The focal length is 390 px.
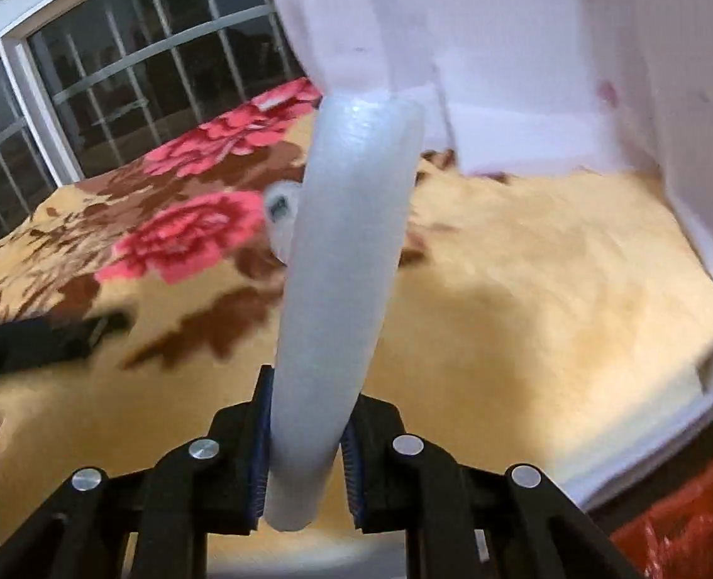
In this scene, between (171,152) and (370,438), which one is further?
(171,152)

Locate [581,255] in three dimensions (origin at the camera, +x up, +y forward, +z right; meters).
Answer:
(0.020, 0.219, 0.146)

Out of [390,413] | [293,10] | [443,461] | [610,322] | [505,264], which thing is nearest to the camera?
[443,461]

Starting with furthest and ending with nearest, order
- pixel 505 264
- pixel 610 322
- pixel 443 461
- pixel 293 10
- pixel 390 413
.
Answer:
1. pixel 293 10
2. pixel 505 264
3. pixel 610 322
4. pixel 390 413
5. pixel 443 461

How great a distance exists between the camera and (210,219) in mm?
412

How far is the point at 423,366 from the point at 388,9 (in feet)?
1.413

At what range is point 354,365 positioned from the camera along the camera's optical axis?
0.085 metres

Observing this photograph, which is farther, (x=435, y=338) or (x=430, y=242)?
(x=430, y=242)

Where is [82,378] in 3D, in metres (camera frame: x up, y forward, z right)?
(-0.069, 0.230, -0.202)

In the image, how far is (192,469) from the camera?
68mm

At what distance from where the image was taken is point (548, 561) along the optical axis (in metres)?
0.048

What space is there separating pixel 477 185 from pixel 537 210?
0.288 feet

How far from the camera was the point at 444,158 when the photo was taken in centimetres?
42.4

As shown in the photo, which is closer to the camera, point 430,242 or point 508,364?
point 508,364

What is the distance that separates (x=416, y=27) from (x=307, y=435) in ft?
1.597

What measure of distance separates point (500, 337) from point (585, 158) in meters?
0.286

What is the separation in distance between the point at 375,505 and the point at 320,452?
1.18 inches

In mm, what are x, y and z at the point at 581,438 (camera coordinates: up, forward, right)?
(-69, 150, 108)

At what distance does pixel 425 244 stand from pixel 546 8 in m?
0.325

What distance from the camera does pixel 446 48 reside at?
1.312 ft

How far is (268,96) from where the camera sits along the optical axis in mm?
644

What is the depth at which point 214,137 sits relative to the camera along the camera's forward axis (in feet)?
2.088

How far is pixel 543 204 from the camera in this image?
30.4cm
